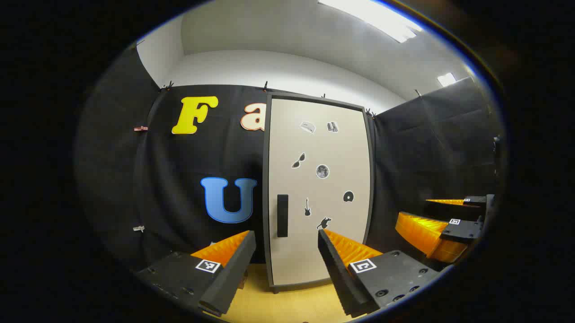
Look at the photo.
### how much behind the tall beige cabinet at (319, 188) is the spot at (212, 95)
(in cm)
Looks like 39.9 centimetres.

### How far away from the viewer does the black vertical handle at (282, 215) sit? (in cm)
Roughly 36.8 centimetres from the viewpoint.

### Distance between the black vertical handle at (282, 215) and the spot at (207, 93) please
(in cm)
I get 101.0 centimetres.

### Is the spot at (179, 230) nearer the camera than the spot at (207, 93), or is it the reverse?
Pretty sure it's the spot at (179, 230).

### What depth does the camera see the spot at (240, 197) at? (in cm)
Its depth is about 81.9 centimetres.

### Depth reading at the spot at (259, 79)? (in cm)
Approximately 97.6 centimetres.

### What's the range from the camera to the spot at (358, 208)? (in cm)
The camera is 42.0 centimetres from the spot at (358, 208).

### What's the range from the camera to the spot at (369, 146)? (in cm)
Somewhere near 45.2 centimetres.

